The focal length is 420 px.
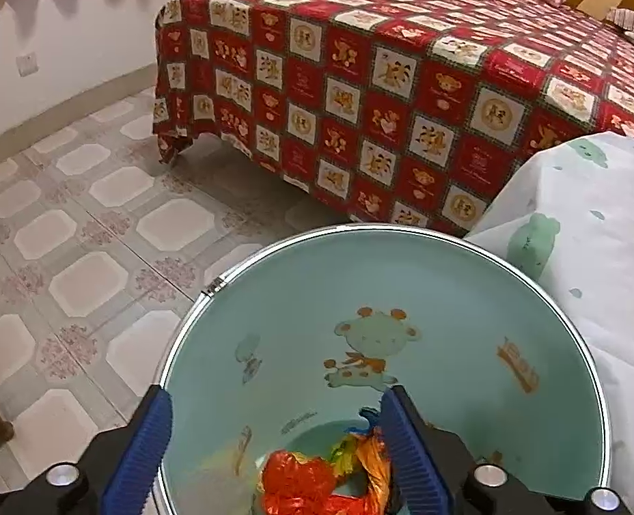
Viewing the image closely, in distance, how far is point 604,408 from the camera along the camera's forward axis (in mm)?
159

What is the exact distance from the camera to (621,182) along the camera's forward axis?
0.31 m

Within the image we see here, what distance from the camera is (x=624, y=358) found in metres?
0.18

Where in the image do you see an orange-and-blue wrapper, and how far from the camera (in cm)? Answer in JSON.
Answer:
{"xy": [374, 462], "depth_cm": 31.0}

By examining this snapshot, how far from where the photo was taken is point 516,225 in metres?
0.28

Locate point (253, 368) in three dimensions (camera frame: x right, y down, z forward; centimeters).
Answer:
(-4.0, 7.1, 26.1)

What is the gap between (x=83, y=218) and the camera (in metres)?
1.13

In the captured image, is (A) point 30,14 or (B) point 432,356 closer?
(B) point 432,356

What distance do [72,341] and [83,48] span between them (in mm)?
1332

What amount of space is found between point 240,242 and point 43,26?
1.26 m

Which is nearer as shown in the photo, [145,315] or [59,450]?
[59,450]

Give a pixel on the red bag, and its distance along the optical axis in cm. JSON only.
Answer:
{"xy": [309, 513], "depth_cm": 26.1}

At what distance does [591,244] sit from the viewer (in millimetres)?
245

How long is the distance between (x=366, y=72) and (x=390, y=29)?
0.315 feet

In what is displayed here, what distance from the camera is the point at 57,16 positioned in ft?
4.15

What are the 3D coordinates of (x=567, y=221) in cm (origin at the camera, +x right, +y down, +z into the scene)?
(17.7, -2.8, 25.9)

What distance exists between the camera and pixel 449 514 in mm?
65

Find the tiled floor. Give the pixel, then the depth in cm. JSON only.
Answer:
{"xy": [70, 250], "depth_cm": 103.6}

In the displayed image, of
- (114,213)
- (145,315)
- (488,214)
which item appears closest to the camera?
(488,214)

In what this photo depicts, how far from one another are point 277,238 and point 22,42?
1.32 metres

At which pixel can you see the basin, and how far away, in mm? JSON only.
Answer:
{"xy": [514, 304], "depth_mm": 223}
